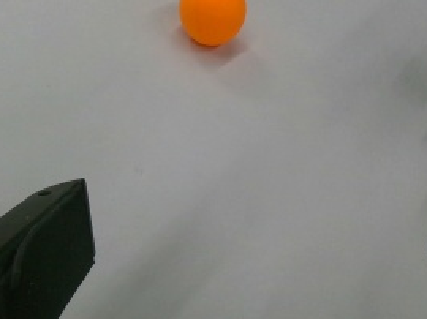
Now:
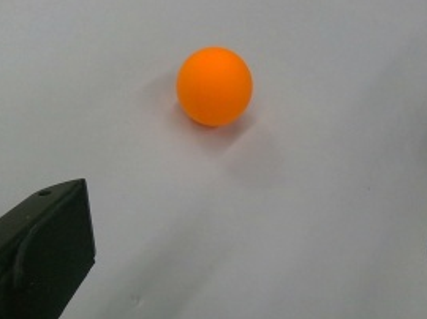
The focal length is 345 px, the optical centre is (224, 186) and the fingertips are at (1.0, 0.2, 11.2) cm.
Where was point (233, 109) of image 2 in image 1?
[230, 27]
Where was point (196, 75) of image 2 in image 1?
out of view
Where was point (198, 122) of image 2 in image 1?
[198, 42]
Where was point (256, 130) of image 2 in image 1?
[251, 54]
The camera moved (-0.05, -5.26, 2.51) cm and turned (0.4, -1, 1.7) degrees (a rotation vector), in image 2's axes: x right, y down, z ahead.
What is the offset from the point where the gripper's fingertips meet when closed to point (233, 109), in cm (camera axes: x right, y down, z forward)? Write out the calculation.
Same point in image 1: (230, 27)
Lens distortion: small
With the camera's turn undone = (230, 27) rotated by (-0.4, 1, -1.7) degrees = (231, 30)
Disparity in y = 30 − 109 = -79 px
Pixels from centre = 30 − 186 = -156 px
Depth = (focal length × move down − pixels from centre × move ahead) ÷ disparity = (345 × (-5.26) − (-156) × 2.51) ÷ (-79) = (-1814.7 − (-391.56)) ÷ (-79) = -1423.14 ÷ (-79) = 18.0 cm
Right of the camera = (x − centre x) × depth ÷ focal length = (233 − 224) × 18.0 ÷ 345 = 0.5 cm
Down from the camera = (y − centre y) × depth ÷ focal length = (109 − 186) × 18.0 ÷ 345 = -4.0 cm
Offset = (right, down, depth) − fingertips = (0.5, -4.0, 18.0) − (1.0, 0.2, 11.2) = (-0.5, -4.2, 6.8) cm
If I closed now, would that point be between the fingertips? no
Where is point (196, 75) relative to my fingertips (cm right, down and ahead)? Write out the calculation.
Same point in image 1: out of view, so can't triangulate
Depth by eye ≈ 17.1 cm
Right of the camera = (x − centre x) × depth ÷ focal length = (196 − 224) × 17.1 ÷ 345 = -1.4 cm
Down from the camera = (y − centre y) × depth ÷ focal length = (75 − 186) × 17.1 ÷ 345 = -5.5 cm
Offset = (right, down, depth) − fingertips = (-1.4, -5.5, 17.1) − (1.0, 0.2, 11.2) = (-2.4, -5.7, 5.9) cm
If I closed now, would that point be between the fingertips? no
